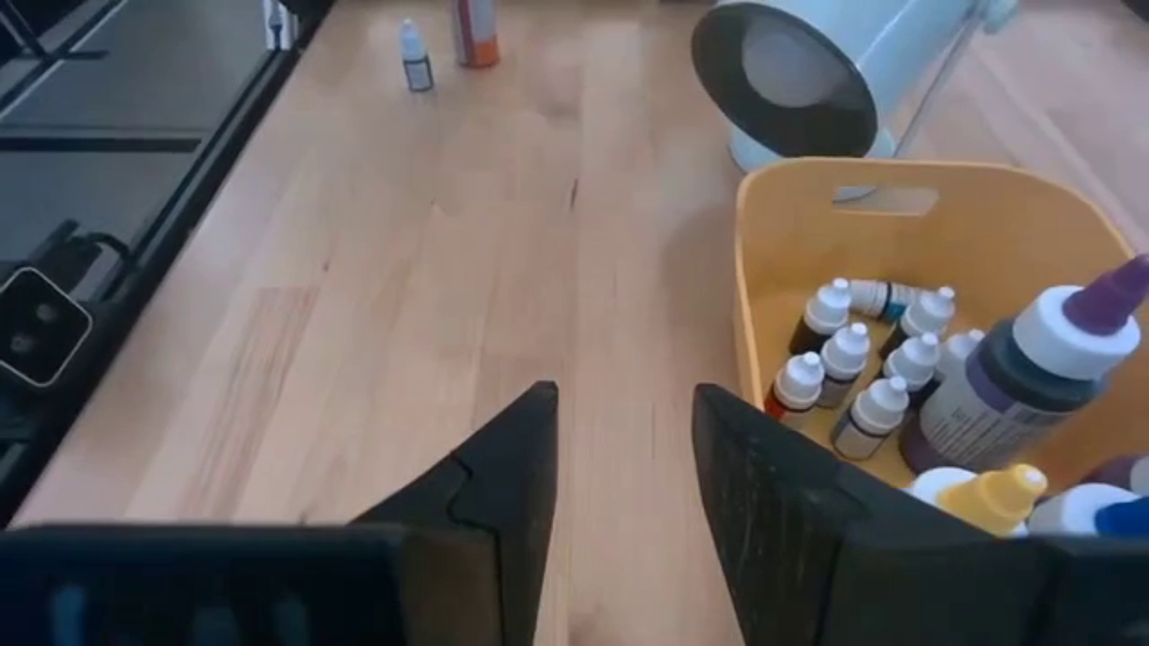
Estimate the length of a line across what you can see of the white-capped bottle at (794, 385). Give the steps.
Real size ≈ 1.6 cm
Endpoints: (778, 377), (816, 397)
Apparent size = √((816 - 778)² + (397 - 377)²) = 43 px
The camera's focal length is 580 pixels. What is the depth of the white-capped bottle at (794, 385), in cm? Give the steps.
Depth = focal length · real size / apparent size = 580 · 1.6 / 43 = 21.6 cm
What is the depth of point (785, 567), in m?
0.074
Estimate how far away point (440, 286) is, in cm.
31.5
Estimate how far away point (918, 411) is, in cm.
24.4
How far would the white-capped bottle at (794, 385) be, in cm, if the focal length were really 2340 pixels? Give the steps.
Depth = focal length · real size / apparent size = 2340 · 1.6 / 43 = 87.1 cm
